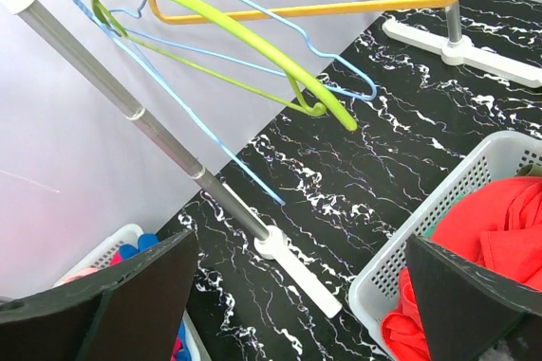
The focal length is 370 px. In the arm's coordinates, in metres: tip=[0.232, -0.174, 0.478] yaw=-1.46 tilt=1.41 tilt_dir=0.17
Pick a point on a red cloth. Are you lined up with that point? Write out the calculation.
Red cloth: at (536, 230)
Going straight down, the gripper lands at: (403, 351)
Error right in the image ≈ 0.147 m
Error up in the image ≈ 0.088 m
Image right, in the arm's axes = (cos(yaw), sin(yaw)) = (cos(-1.46), sin(-1.46)) = (0.111, -0.994)
Image up, in the arm's axes = (-sin(yaw), cos(yaw)) = (0.994, 0.111)
Move = error right × image right + error up × image up = 0.147 × (0.111, -0.994) + 0.088 × (0.994, 0.111) = (0.104, -0.136) m
Target = tip + move = (0.232, -0.174) + (0.104, -0.136) = (0.336, -0.310) m
Distance to move = √(0.104² + (-0.136)²) = 0.171 m
Lined up (within 0.02 m)? 0.171 ≥ 0.02, so no
